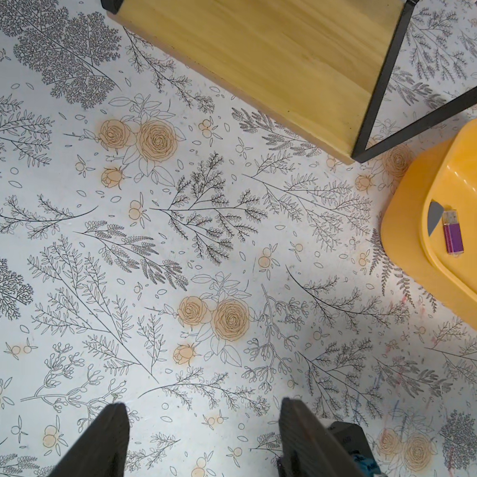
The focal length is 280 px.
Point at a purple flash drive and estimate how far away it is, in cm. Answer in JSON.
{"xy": [452, 234], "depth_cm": 32.9}
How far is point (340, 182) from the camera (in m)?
0.310
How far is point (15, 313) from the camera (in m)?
0.244
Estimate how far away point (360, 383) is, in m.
0.306
